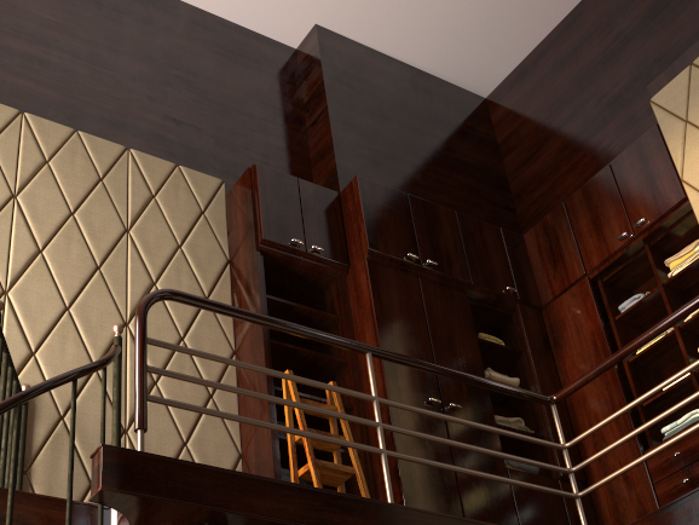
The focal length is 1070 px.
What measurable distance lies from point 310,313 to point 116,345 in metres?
1.59

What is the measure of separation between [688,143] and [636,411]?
141 cm

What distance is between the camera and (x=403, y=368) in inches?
213

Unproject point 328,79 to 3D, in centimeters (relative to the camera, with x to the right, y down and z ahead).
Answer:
(-14, -118, 693)

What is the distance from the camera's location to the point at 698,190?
5.57 metres

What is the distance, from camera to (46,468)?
441cm

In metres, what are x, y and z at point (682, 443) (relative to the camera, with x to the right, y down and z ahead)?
(1.60, 0.87, 5.27)

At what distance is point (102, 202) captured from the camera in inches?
215

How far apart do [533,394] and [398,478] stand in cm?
73

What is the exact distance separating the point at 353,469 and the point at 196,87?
2.82 meters

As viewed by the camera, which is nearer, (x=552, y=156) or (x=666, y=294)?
(x=666, y=294)

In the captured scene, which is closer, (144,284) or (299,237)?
(144,284)

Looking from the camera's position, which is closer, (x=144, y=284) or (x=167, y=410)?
(x=167, y=410)

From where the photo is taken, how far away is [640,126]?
6572 mm

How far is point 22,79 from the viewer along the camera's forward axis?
5688 millimetres

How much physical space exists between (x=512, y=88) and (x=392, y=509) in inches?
175

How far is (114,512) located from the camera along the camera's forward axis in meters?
3.72

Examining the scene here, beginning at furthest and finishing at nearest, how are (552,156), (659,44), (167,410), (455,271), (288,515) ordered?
(552,156), (659,44), (455,271), (167,410), (288,515)

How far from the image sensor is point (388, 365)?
535 centimetres

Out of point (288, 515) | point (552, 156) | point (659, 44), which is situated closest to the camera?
point (288, 515)

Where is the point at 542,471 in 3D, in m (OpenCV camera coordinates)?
(1.02, 1.11, 5.76)

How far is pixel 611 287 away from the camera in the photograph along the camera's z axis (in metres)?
6.14

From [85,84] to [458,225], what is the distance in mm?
2291
